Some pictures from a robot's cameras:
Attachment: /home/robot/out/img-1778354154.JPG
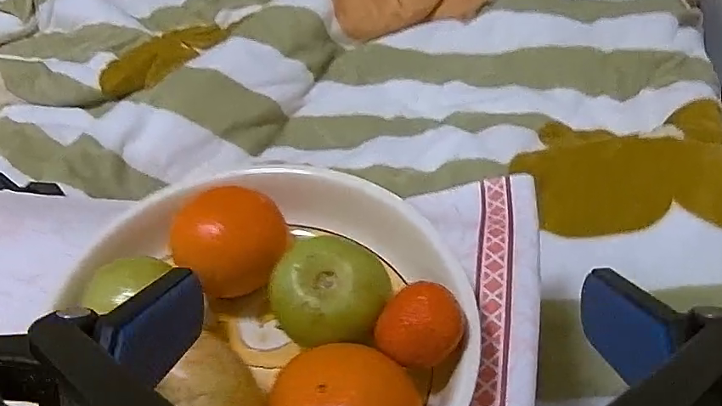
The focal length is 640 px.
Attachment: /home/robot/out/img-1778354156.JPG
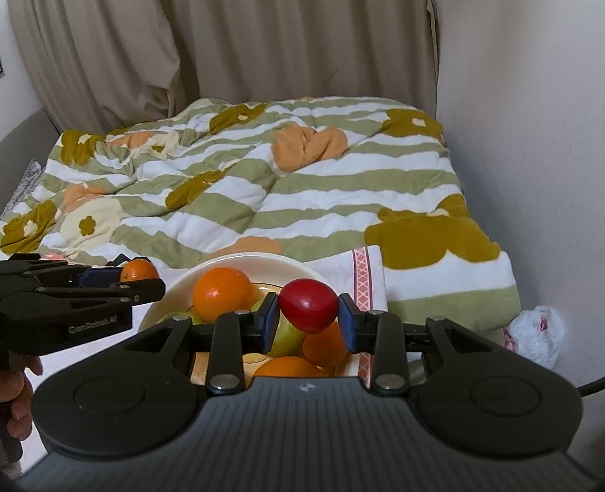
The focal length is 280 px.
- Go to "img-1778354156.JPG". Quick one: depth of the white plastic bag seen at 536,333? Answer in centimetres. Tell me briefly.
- Somewhere near 40.9 cm.
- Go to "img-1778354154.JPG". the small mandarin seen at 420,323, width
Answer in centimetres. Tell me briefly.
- Probably around 3.2 cm.
